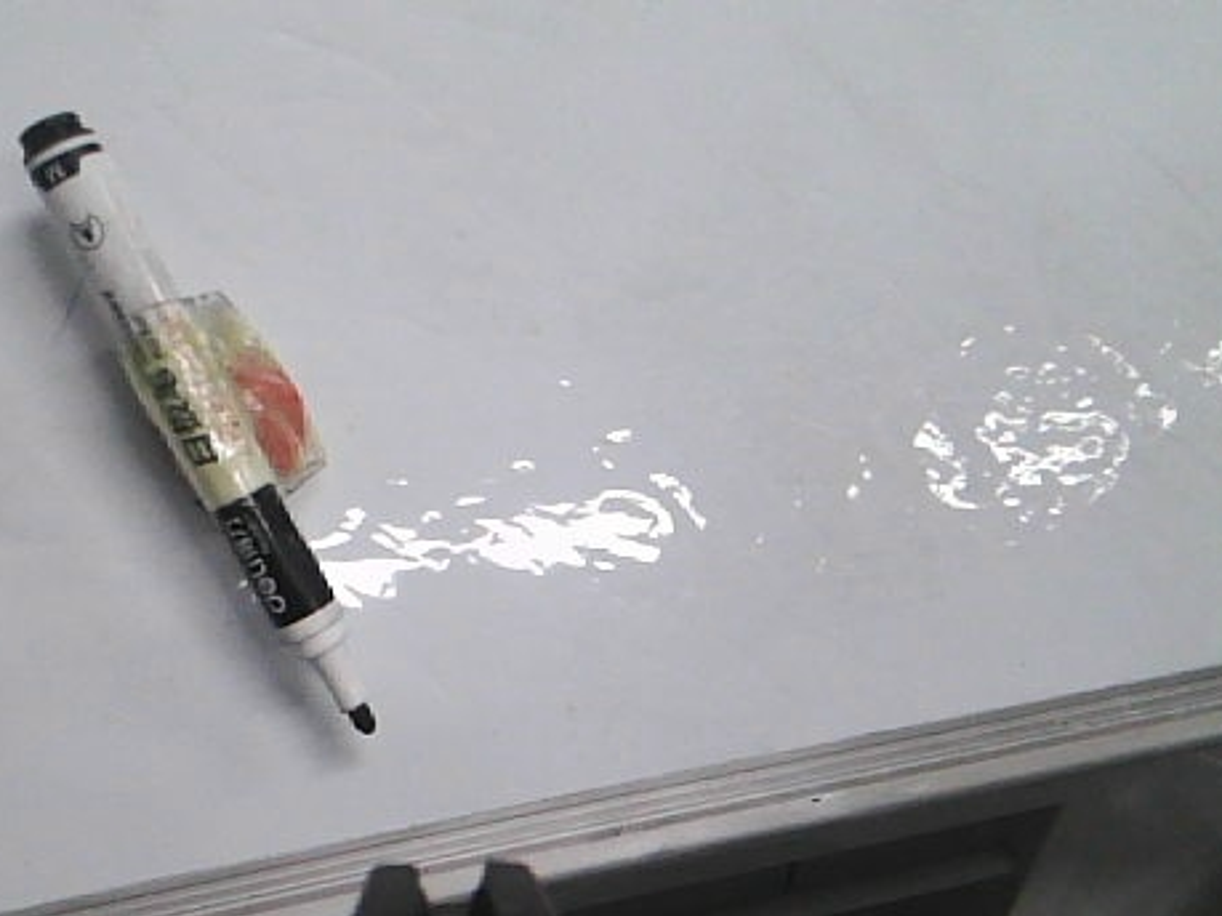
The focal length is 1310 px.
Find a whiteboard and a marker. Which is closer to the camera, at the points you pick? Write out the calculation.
Whiteboard: pixel (797, 374), depth ≈ 30.9 cm
Marker: pixel (187, 392), depth ≈ 25.2 cm
Compare the depths: 25.2 < 30.9
Closer to the camera: marker
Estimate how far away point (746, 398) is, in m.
0.307
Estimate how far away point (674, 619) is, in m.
0.306
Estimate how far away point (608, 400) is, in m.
0.299
